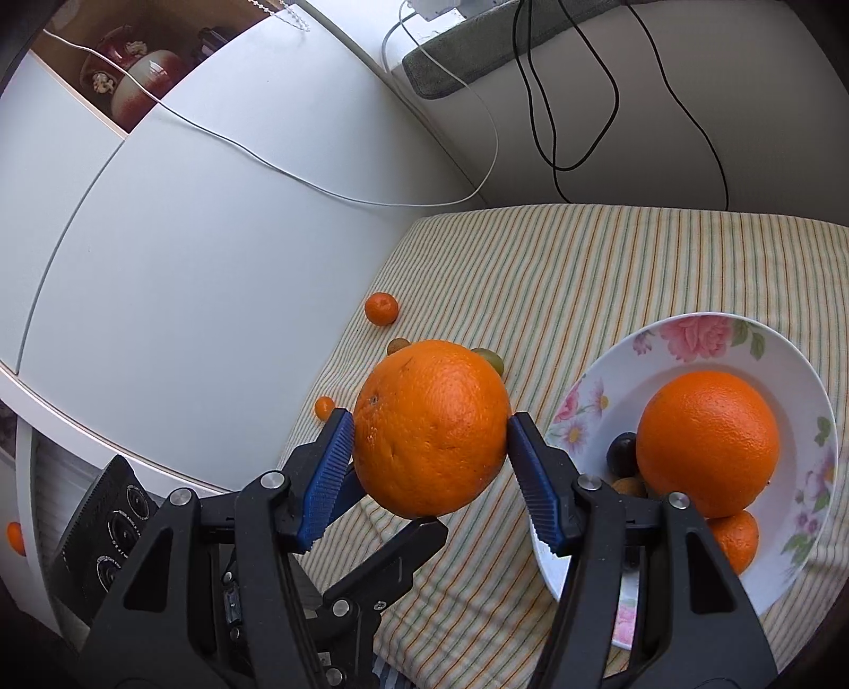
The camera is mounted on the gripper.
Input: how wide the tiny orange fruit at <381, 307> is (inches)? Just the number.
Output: 1.5
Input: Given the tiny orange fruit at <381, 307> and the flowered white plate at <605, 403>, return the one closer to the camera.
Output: flowered white plate
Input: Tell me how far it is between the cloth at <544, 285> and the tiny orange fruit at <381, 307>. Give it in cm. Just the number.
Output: 17.4
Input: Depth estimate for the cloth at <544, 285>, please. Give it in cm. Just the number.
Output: 25.2
